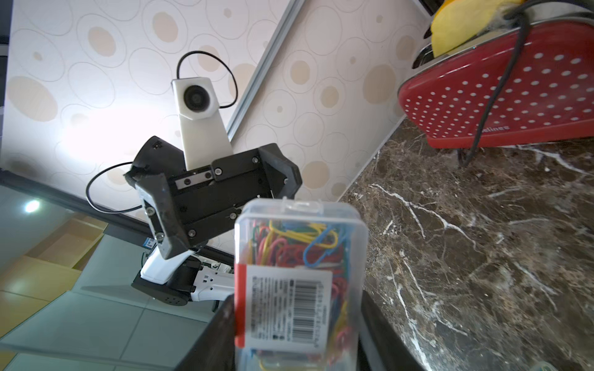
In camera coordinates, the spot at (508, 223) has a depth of 32.2 centimetres.
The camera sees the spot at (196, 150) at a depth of 20.9 centimetres.
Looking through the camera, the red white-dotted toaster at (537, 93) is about 26.6 centimetres away.
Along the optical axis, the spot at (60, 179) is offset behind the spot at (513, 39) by 40.6 centimetres.
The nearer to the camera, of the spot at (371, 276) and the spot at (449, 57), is the spot at (449, 57).
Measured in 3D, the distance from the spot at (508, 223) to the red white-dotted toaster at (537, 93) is 17.6 centimetres.
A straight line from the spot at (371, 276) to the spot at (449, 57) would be 42.1 centimetres long.
